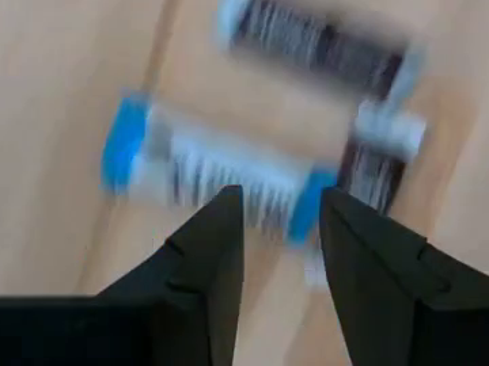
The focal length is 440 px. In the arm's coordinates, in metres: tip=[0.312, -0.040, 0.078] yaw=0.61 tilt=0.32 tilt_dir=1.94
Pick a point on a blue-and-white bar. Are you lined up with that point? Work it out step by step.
Blue-and-white bar: at (212, 168)
Where the gripper would land: (253, 166)
Offset right in the picture ≈ -0.018 m
Offset up in the picture ≈ -0.001 m
Picture right, in the arm's axes = (cos(yaw), sin(yaw)) = (cos(0.61), sin(0.61)) = (0.820, 0.573)
Picture up, in the arm's axes = (-sin(yaw), cos(yaw)) = (-0.573, 0.820)
Move = offset right × picture right + offset up × picture up = -0.018 × (0.820, 0.573) + (-0.001) × (-0.573, 0.820) = (-0.014, -0.011) m
Goal = tip + move = (0.312, -0.040) + (-0.014, -0.011) = (0.298, -0.051) m
Distance to move = √((-0.014)² + (-0.011)²) = 0.018 m
Lined up (within 0.02 m)? 0.018 < 0.02, so yes
